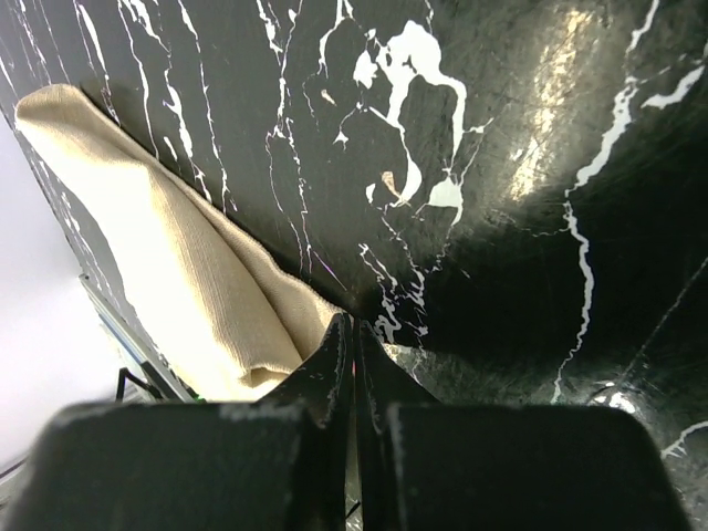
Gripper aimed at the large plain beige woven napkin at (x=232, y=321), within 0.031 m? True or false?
false

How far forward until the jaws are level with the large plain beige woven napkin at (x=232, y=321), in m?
0.014 m

